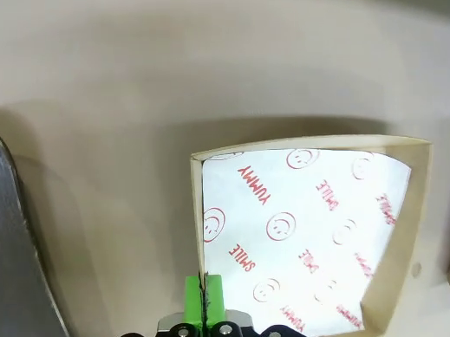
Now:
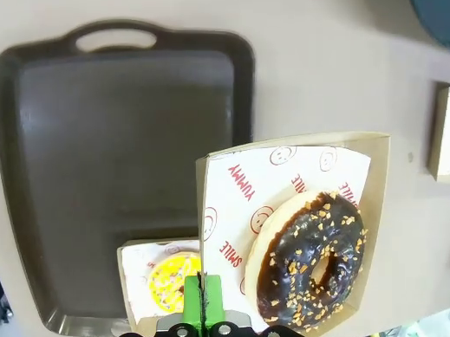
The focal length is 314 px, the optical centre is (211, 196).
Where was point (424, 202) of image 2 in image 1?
[436, 322]
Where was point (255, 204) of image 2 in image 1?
moved
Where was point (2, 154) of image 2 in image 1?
out of view
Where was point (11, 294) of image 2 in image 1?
out of view
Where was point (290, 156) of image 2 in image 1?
moved
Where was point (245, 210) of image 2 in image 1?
moved
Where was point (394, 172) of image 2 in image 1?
hidden
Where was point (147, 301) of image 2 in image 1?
out of view
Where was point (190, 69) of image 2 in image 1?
out of view
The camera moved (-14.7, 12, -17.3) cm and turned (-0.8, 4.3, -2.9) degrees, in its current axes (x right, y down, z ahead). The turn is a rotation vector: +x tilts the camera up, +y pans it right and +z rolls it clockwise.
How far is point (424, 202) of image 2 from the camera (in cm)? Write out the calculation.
In image 1: (436, 322)
Lens distortion: too large to triangulate
Estimated depth ~ 42.2 cm
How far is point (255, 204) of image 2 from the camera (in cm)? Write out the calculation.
In image 1: it moved, so can't triangulate
Estimated depth ~ 15.6 cm
